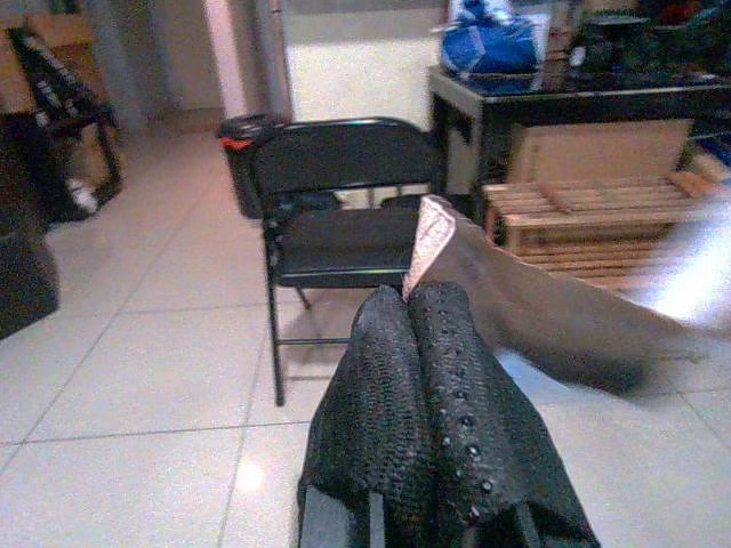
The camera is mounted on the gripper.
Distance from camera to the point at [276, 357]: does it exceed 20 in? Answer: Yes.
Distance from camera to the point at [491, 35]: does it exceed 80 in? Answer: No.
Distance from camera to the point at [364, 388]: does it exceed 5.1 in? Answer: No.
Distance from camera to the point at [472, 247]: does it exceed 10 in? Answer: No.
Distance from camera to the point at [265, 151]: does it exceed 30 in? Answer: Yes.
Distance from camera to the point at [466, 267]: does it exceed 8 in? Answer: No.
